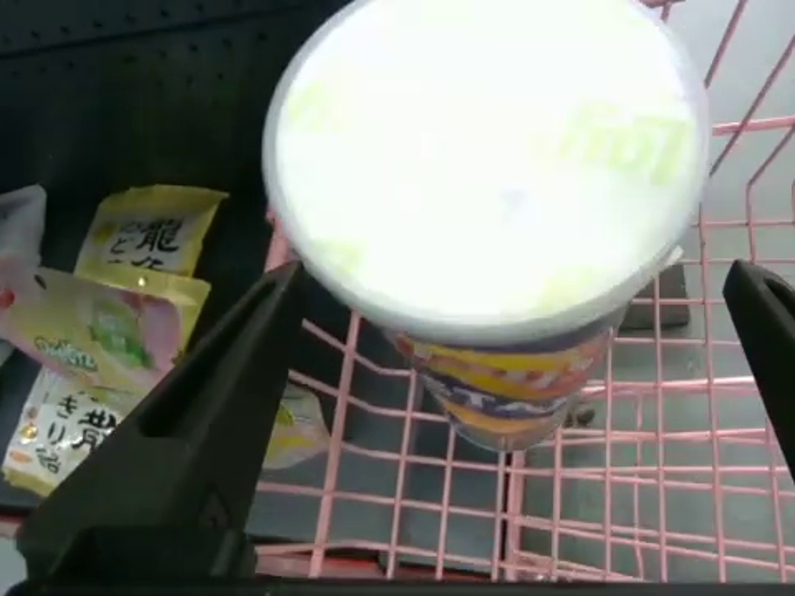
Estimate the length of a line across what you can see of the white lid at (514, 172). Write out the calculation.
Actual span ~ 7.2 cm
Opposite edges: (265, 172), (704, 172)
Span in the image = 704 - 265 = 439 px
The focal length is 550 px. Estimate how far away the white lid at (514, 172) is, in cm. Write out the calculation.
Distance = focal length * actual span / span in the image = 550 * 7.2 / 439 = 9.0 cm
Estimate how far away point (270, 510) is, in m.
0.382
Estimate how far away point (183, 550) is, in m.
0.062
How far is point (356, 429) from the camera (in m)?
0.384
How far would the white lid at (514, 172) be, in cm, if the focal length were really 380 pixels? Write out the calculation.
Distance = focal length * actual span / span in the image = 380 * 7.2 / 439 = 6.2 cm
